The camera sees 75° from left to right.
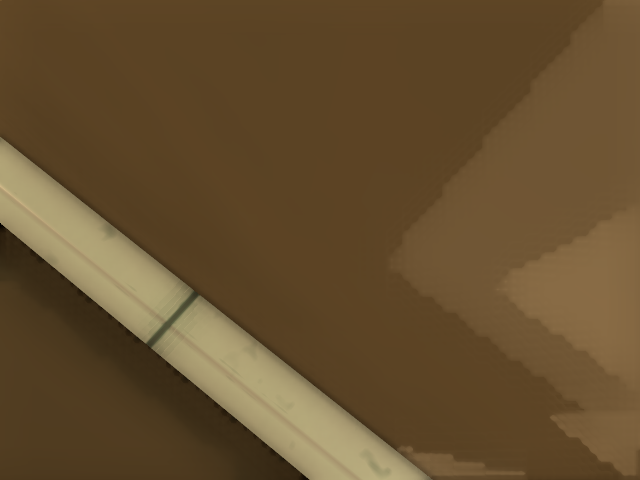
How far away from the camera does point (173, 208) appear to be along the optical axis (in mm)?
265

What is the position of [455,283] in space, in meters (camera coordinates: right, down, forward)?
(0.040, 0.013, 0.123)

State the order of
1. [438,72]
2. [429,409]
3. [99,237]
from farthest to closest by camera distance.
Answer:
1. [99,237]
2. [429,409]
3. [438,72]

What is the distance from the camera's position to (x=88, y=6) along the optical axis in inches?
5.29

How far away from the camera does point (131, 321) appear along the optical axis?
0.484 metres

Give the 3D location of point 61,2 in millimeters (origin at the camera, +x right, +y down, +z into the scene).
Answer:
(-90, -83, 144)

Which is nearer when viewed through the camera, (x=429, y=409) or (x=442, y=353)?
(x=442, y=353)

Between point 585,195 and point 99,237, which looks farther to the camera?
point 99,237

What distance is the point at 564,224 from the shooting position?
0.268 feet

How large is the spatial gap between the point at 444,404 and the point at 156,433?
6.53 inches

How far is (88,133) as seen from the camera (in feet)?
0.838

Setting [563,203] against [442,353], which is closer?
[563,203]

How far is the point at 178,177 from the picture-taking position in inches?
8.30

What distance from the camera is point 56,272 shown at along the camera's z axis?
436 millimetres

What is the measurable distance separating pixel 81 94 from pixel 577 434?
0.261 metres

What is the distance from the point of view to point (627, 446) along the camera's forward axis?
133mm

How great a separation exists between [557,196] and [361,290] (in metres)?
0.103

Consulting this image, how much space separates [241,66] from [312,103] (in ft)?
0.075

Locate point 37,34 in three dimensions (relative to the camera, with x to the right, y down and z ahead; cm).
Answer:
(-12.4, -9.0, 18.2)

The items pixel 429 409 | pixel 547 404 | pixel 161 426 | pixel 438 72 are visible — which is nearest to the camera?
pixel 438 72

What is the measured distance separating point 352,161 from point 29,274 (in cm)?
19.8

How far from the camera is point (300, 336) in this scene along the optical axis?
32.1 cm

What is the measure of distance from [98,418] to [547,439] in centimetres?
17.1
